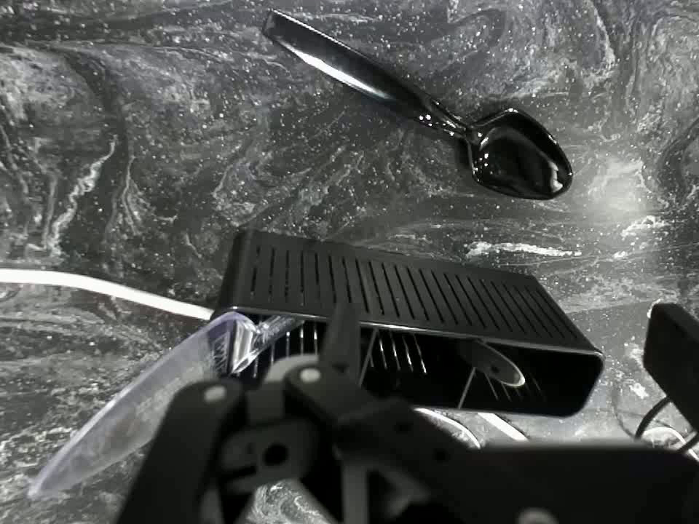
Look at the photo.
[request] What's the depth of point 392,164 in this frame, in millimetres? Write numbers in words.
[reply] Three hundred eighty-two millimetres.
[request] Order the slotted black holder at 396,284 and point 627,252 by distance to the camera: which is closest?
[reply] The slotted black holder at 396,284.
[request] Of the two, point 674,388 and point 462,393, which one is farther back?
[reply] Point 462,393.
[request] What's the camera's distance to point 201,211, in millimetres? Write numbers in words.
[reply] Three hundred eighty-eight millimetres.
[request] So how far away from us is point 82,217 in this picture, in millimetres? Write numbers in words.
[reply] Three hundred eighty-five millimetres.
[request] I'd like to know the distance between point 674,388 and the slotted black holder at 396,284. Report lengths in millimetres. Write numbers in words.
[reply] Two hundred thirty-seven millimetres.
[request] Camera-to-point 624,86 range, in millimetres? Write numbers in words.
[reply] Three hundred sixty-seven millimetres.
